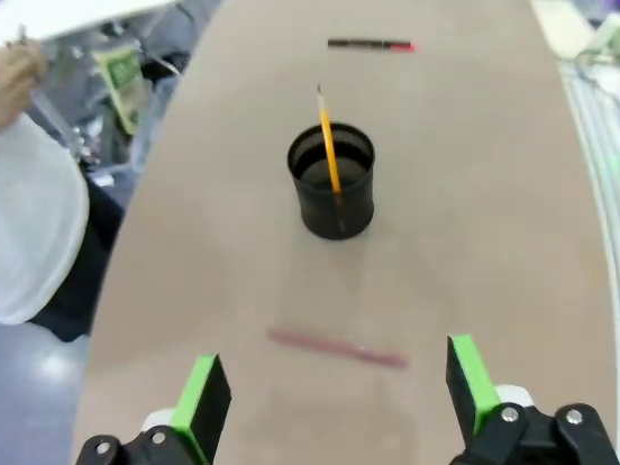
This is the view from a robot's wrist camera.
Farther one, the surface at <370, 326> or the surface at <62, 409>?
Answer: the surface at <62, 409>
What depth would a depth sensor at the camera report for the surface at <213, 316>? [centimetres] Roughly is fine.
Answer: 42 centimeters
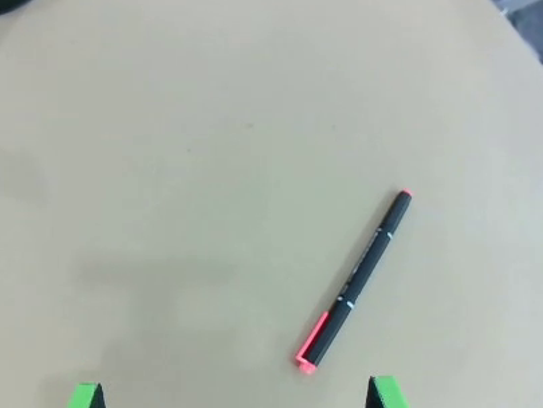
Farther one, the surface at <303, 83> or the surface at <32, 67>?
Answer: the surface at <303, 83>
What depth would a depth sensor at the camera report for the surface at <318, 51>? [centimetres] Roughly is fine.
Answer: 31 centimeters
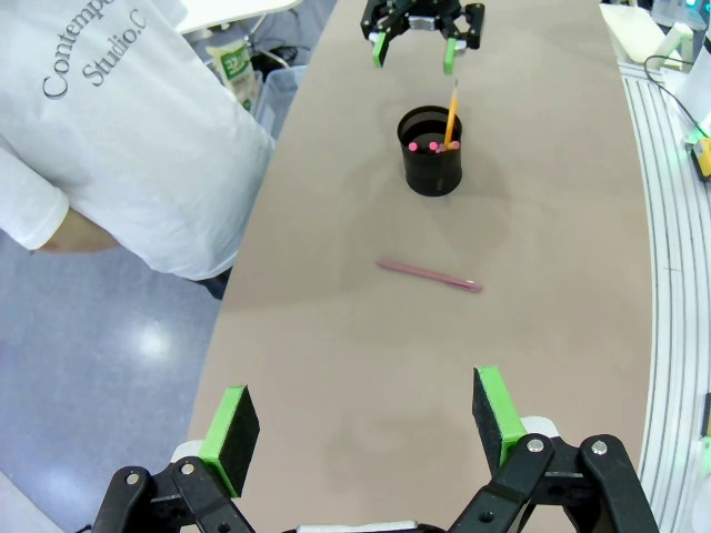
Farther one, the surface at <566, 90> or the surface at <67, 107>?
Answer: the surface at <566, 90>
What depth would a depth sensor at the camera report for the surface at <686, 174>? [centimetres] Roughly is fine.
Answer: 61 centimeters
